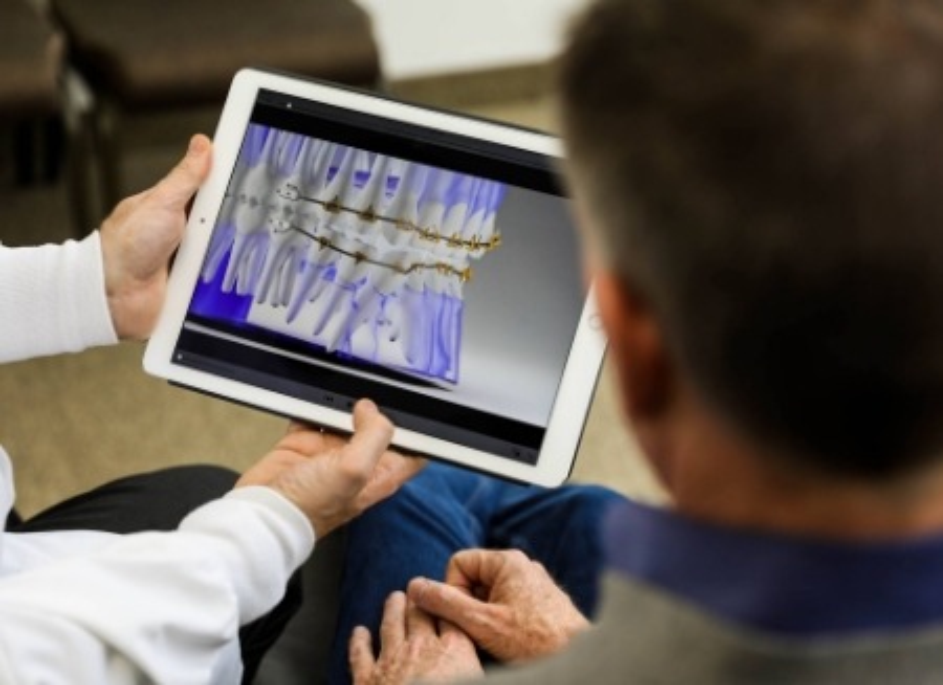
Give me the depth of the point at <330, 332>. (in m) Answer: 1.465 metres.
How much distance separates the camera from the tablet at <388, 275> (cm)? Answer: 146.7 centimetres.
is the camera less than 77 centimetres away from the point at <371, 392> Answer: No.
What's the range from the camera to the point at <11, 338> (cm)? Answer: 148.3 centimetres.
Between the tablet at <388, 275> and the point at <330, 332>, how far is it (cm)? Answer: 5.7 centimetres.
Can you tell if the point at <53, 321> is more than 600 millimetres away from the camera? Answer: Yes.
